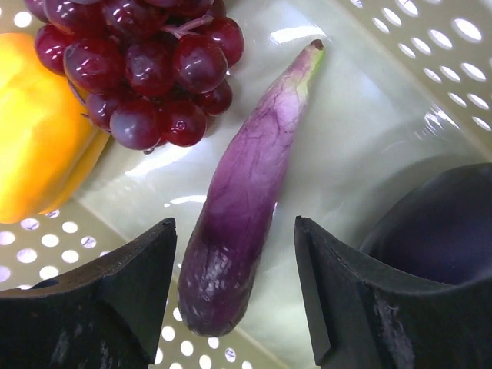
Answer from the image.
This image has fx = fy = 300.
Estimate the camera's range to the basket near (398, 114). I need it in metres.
0.148 metres.
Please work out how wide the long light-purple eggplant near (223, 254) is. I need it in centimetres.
3.2 centimetres.
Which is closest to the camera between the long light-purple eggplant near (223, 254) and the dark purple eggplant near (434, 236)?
The dark purple eggplant.
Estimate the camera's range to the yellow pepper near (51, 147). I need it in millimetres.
129 millimetres.
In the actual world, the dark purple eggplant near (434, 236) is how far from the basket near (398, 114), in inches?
2.6 inches.
